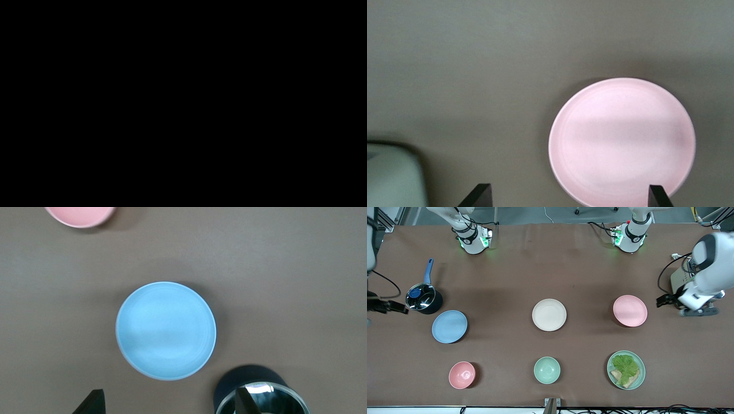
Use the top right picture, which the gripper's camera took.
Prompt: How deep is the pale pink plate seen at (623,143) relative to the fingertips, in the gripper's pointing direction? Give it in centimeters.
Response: 21.7 cm

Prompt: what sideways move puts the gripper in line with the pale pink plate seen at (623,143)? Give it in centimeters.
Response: right 6.3 cm

